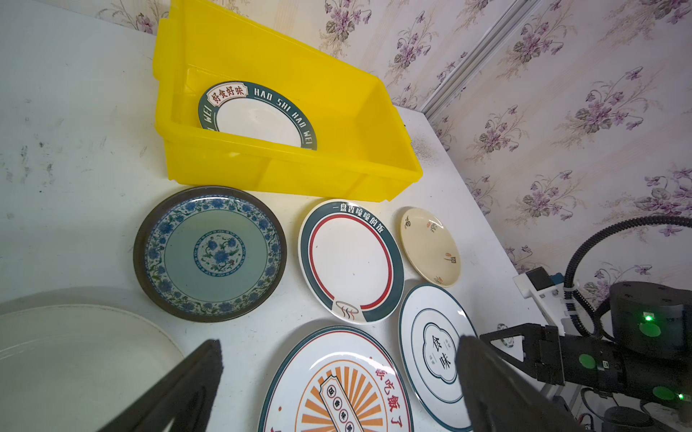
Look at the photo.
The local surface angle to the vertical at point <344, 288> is 86 deg.
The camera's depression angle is 46 deg.
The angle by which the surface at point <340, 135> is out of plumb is 88 deg.
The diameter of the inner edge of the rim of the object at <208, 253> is 5 in.
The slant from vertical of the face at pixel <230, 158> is 7 deg.
